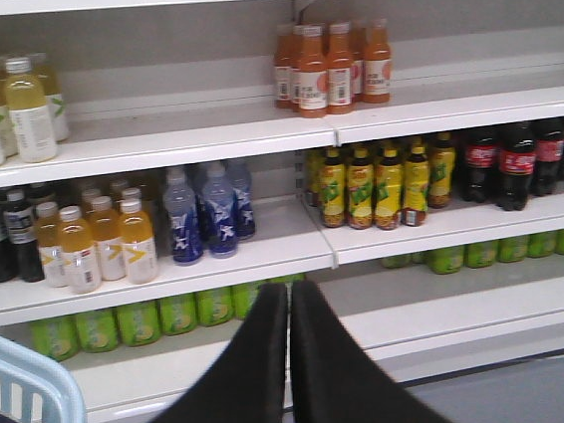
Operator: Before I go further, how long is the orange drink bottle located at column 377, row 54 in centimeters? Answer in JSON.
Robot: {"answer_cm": 19.9}
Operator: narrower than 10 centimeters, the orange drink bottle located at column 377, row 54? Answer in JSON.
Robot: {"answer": true}
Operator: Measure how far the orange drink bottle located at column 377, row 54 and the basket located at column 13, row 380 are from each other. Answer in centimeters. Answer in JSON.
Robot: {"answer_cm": 104.5}
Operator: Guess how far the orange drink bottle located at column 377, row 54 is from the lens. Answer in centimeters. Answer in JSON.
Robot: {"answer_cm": 118.2}
